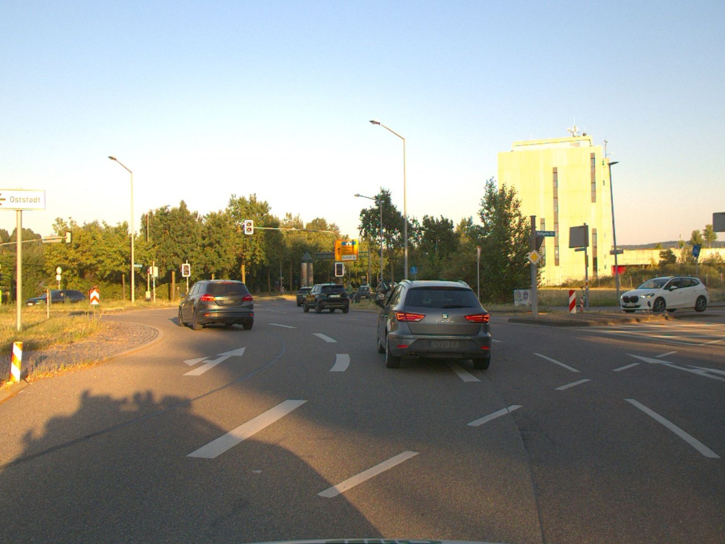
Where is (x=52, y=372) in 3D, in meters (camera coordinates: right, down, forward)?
(-4.67, 1.45, 10.91)

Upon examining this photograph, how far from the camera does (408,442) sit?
21.7 feet

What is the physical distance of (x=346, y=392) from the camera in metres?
9.38

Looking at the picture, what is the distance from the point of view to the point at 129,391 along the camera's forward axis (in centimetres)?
935

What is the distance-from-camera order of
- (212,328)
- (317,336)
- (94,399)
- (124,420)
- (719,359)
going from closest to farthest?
(124,420) → (94,399) → (719,359) → (317,336) → (212,328)

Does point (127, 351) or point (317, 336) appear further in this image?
point (317, 336)

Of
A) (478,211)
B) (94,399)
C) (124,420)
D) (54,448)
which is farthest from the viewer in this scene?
(478,211)

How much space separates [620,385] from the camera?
1032 centimetres

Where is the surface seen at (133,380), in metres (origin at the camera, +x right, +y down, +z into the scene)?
(-3.29, 1.48, 10.46)

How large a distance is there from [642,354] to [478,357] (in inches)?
203

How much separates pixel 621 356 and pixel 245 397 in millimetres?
8306

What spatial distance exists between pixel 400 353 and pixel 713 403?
14.4ft

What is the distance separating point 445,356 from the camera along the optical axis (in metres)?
11.1

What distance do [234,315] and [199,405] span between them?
12851mm

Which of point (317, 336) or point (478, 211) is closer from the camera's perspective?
point (317, 336)

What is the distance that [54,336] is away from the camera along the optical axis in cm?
1609

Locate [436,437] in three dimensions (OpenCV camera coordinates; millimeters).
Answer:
(691, 1482, 6908)

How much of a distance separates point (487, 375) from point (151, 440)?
6043 millimetres

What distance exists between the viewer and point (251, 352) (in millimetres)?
14645

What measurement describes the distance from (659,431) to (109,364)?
29.1ft

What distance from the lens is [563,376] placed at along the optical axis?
11.2 metres

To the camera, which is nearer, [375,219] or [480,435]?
[480,435]

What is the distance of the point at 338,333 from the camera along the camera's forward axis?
2001cm
